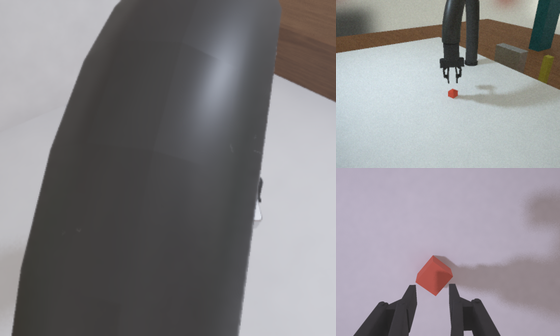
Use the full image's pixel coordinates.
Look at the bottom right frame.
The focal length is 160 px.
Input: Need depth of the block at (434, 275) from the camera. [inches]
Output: Approximately 8 inches.
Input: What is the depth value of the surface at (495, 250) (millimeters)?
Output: Maybe 226 millimeters.
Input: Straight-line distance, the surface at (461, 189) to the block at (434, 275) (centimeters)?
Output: Looks like 12 centimeters.
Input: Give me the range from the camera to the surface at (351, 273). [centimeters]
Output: Maybe 21 centimeters.
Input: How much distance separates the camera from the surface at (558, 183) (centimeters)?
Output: The depth is 21 centimeters.
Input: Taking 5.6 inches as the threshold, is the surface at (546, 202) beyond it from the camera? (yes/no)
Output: yes
